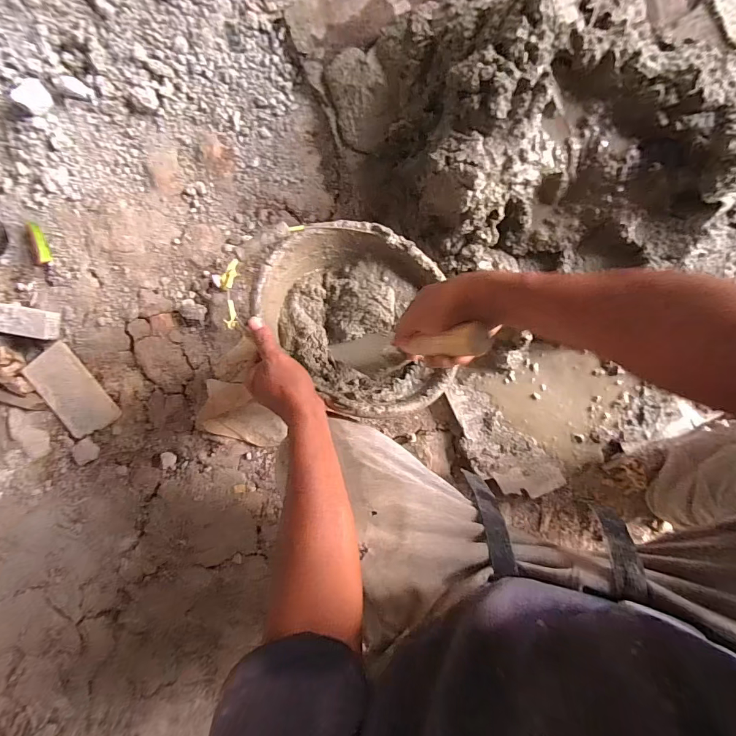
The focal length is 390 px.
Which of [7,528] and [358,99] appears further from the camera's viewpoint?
[7,528]

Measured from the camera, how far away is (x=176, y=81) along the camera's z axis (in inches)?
28.25

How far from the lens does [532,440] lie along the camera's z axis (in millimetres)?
680

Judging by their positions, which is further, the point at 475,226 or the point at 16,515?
the point at 16,515

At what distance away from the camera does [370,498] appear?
17.63 inches

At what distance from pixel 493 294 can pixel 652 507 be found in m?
0.562

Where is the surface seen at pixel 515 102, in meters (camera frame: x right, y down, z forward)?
(0.194, -0.349, 0.520)

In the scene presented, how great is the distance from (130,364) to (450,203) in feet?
2.187

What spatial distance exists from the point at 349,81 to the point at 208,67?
0.265 m

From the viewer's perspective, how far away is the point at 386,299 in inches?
22.69

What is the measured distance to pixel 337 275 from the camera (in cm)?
60.7

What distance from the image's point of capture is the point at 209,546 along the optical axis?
75.2cm

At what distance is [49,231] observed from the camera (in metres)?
0.762

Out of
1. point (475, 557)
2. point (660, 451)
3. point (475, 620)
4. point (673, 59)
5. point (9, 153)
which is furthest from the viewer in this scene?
point (9, 153)

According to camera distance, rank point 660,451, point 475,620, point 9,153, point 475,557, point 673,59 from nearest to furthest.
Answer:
point 475,620 < point 475,557 < point 673,59 < point 660,451 < point 9,153

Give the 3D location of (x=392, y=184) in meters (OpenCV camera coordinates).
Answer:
(0.042, -0.312, 0.671)

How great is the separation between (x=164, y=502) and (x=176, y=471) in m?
0.064

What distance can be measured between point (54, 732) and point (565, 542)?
1008mm

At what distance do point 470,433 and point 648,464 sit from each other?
30.2cm

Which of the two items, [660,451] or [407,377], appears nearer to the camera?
[407,377]

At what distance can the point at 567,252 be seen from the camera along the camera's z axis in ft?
1.939

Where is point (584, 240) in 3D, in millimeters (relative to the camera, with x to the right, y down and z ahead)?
(321, -188, 584)

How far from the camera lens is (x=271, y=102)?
0.723 meters
